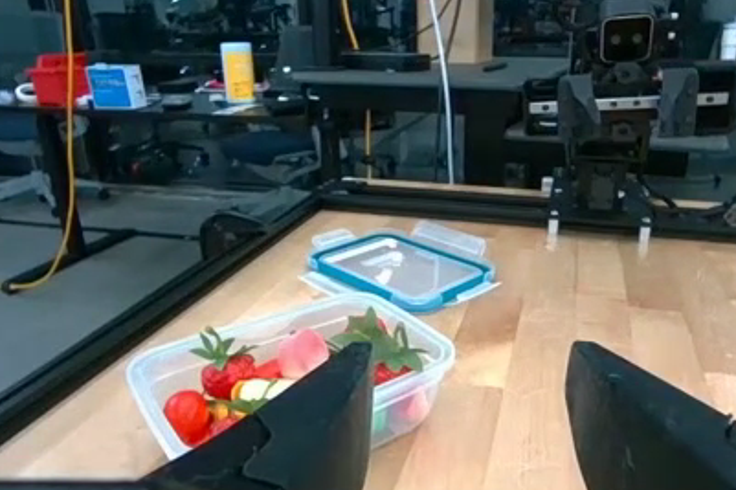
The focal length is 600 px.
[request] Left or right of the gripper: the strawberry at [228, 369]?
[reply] Left.
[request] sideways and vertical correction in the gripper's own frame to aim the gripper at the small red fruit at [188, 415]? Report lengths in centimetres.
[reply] It's 13.5 cm left and 12.8 cm down.
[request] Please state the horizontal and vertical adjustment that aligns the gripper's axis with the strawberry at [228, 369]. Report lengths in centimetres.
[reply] Shift 12.4 cm left and 12.1 cm down.
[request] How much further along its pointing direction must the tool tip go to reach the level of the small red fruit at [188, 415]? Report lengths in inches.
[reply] The small red fruit at [188, 415]: 6.8 in.
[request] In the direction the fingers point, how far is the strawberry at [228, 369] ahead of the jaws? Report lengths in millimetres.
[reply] Looks like 211 mm.
